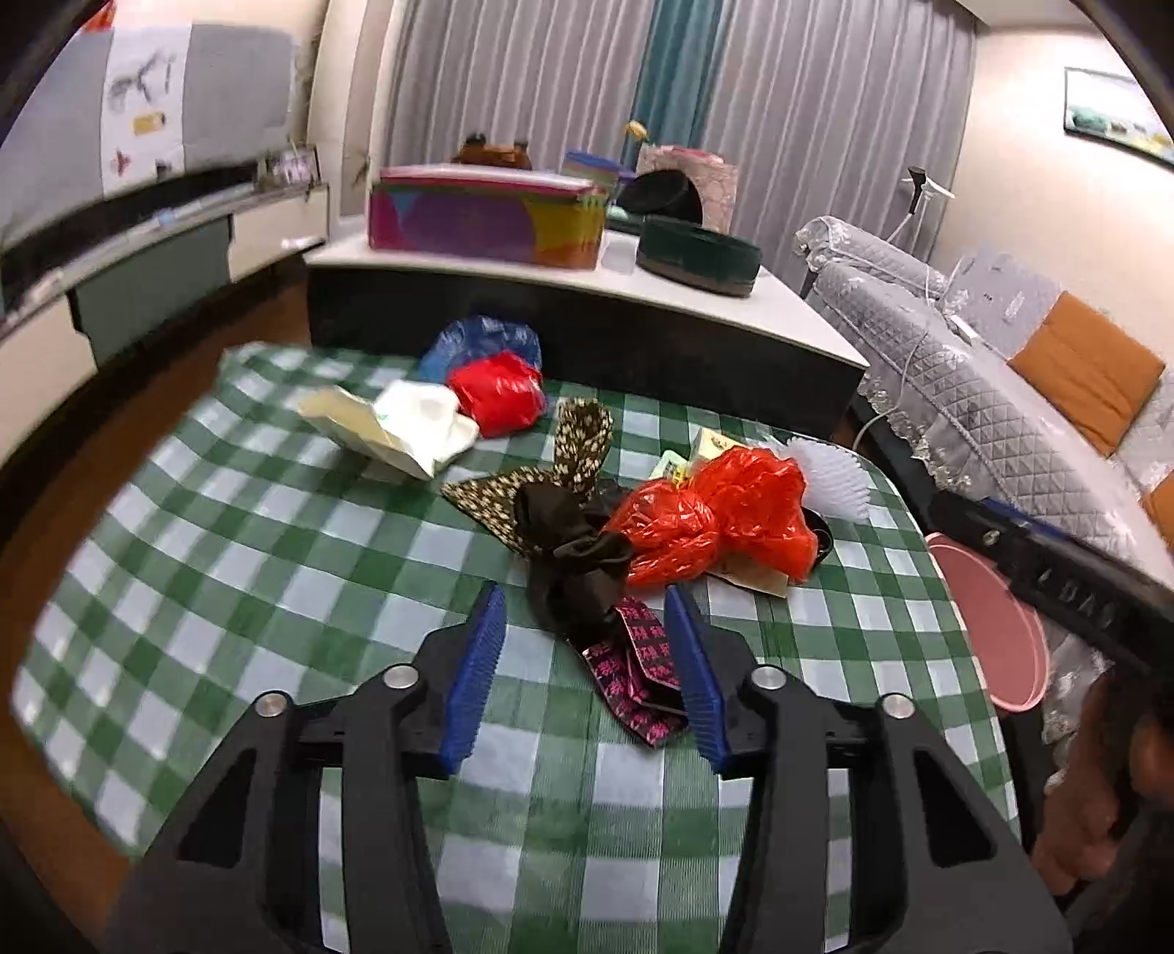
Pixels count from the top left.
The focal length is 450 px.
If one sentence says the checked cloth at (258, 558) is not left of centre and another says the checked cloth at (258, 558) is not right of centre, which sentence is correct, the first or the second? the second
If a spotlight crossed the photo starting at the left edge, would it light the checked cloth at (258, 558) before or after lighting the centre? before
